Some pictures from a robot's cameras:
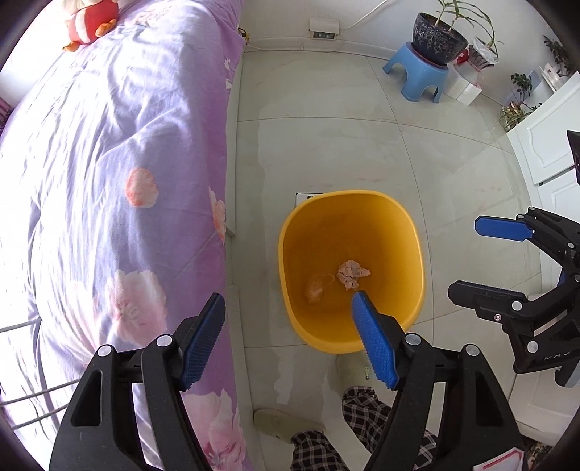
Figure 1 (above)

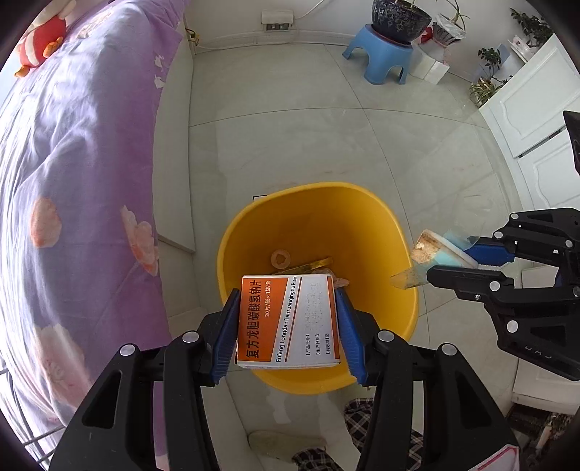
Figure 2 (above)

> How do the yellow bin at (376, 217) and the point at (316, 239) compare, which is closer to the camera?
the yellow bin at (376, 217)
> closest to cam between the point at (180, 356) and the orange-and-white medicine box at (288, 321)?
the point at (180, 356)
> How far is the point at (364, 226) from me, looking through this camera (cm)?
~29.5 cm
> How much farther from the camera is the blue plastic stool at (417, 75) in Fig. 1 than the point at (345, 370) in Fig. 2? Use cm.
46.2 cm
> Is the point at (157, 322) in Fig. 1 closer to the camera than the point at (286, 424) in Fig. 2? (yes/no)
yes
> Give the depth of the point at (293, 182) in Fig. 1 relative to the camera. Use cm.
~70.5 cm
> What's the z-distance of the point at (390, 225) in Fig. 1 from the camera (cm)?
~34.6 cm
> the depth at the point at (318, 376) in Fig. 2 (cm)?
~20.8 cm
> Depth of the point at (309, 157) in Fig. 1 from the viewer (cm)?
~72.4 cm
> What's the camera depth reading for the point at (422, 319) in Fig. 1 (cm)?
~63.4 cm
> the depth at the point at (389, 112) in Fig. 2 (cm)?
~74.9 cm
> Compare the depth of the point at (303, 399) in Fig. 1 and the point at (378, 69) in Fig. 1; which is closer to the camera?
the point at (303, 399) in Fig. 1
